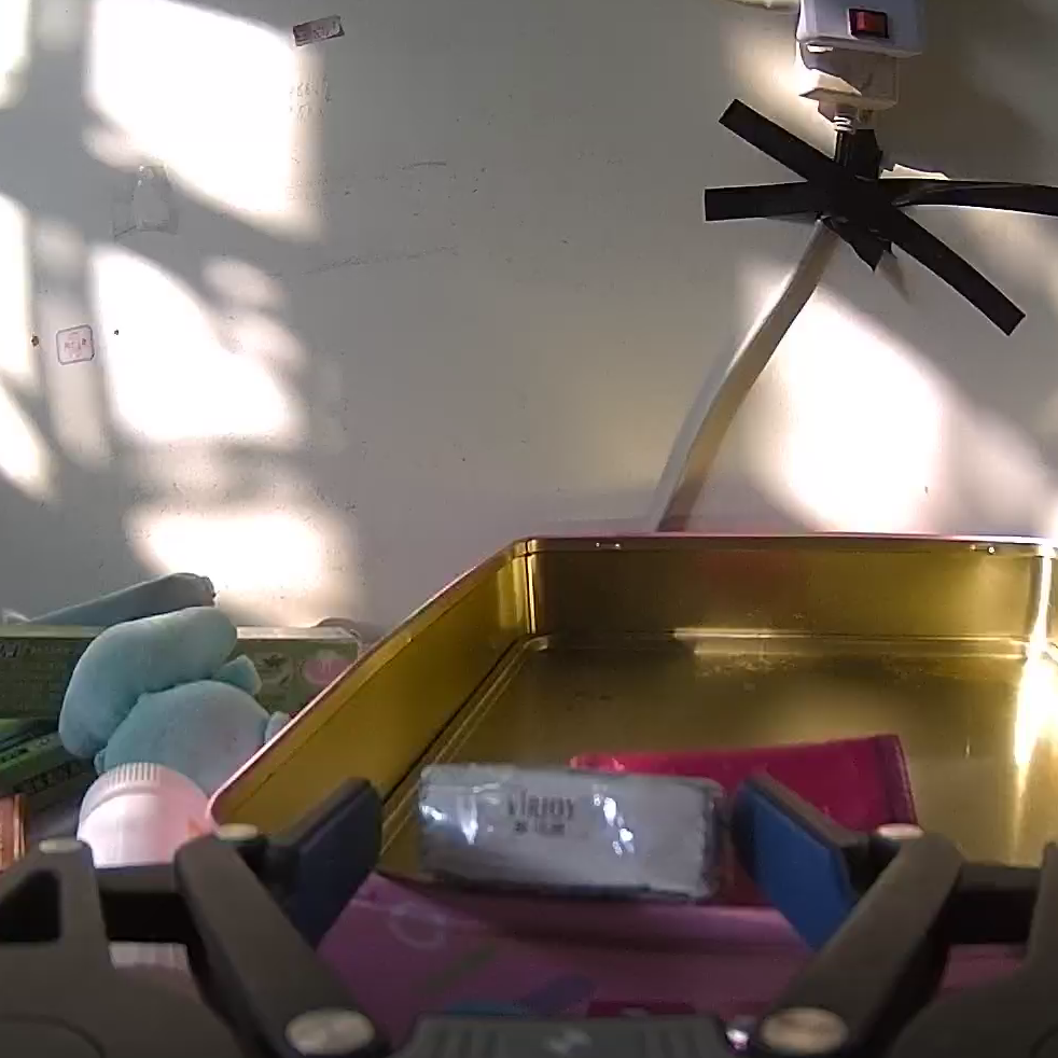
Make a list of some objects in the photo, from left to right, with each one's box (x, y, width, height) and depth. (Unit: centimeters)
light blue plush toy: [59, 607, 229, 188]; 27.8 cm
pink bottle: [76, 763, 138, 104]; 21.4 cm
dark pink packet: [571, 735, 345, 171]; 21.5 cm

